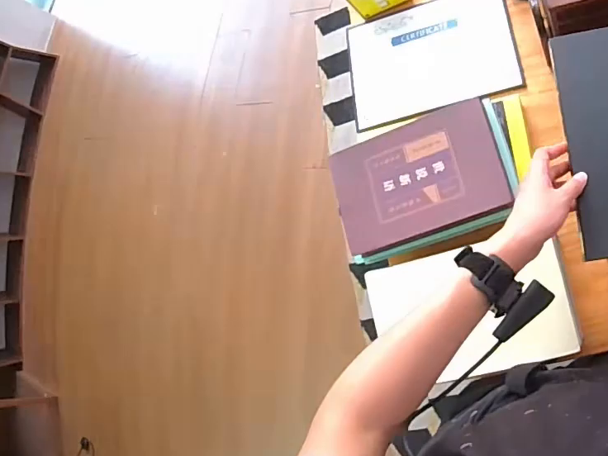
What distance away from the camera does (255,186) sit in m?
1.872

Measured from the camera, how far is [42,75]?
2.888m

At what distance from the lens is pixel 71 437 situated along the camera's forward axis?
2.280 meters

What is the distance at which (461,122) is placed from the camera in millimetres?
666

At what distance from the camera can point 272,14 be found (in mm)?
1938

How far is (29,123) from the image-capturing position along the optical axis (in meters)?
2.838

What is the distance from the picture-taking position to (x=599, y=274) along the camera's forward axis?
62.4cm
